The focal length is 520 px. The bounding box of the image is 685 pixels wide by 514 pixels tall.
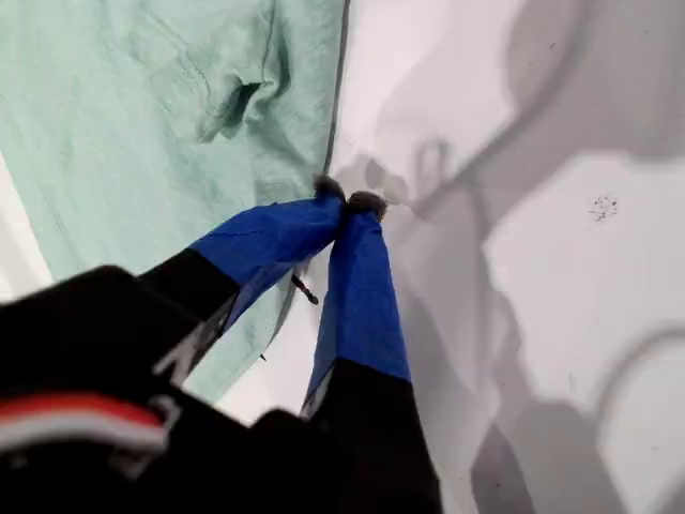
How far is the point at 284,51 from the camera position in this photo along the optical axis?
0.720ft

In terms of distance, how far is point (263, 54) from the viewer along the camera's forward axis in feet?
0.731
